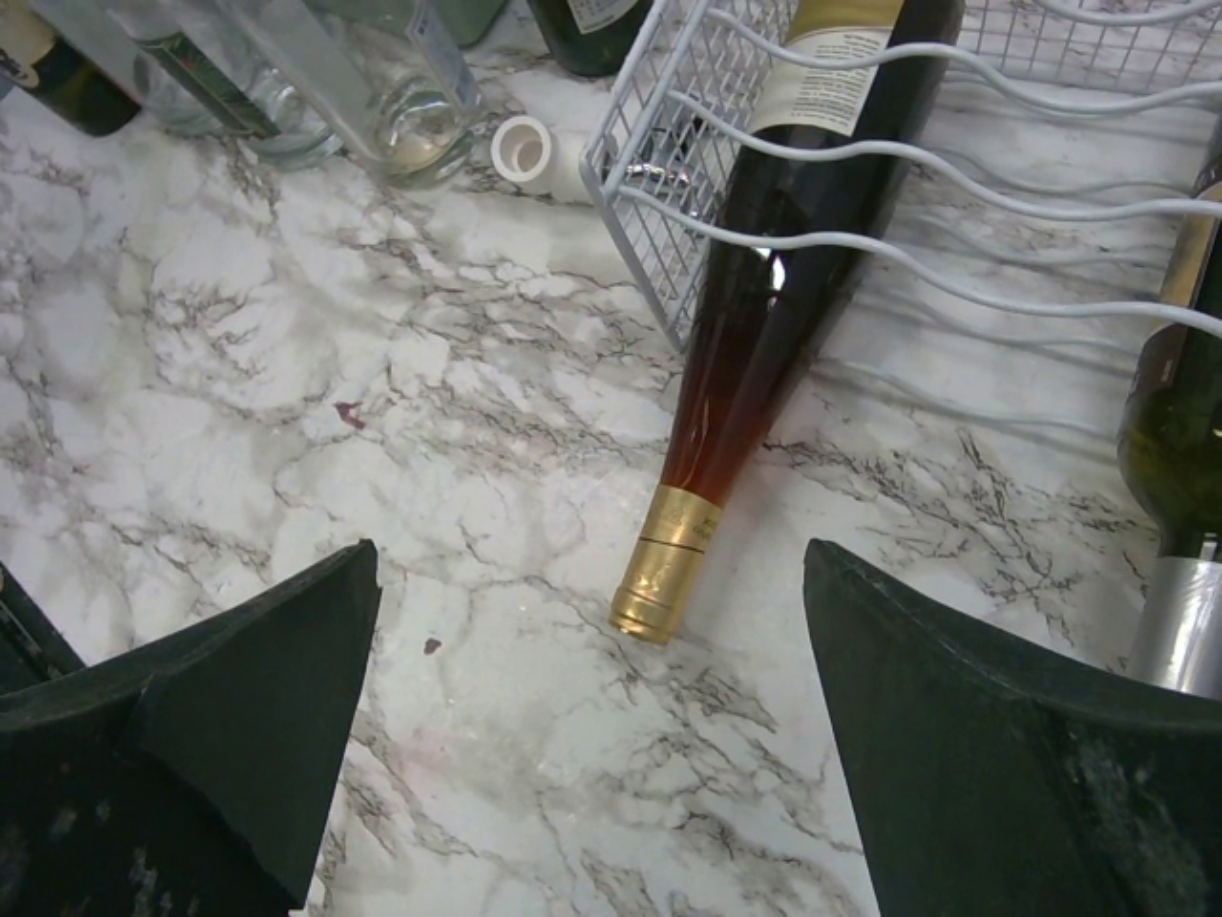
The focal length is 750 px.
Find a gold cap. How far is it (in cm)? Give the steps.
Location: (680, 524)
Edge pixels: (636, 637), (691, 492)
Span in pixels = √((691 − 636)² + (637 − 492)²) = 155 px
Real span ≈ 6.2 cm
Distance from the camera = focal length × real span / span in pixels = 750 × 6.2 / 155 = 30.0 cm
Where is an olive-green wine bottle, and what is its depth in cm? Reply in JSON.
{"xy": [587, 33], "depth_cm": 42.0}
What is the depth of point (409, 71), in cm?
48.8
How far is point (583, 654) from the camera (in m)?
0.351
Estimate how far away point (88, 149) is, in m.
0.585
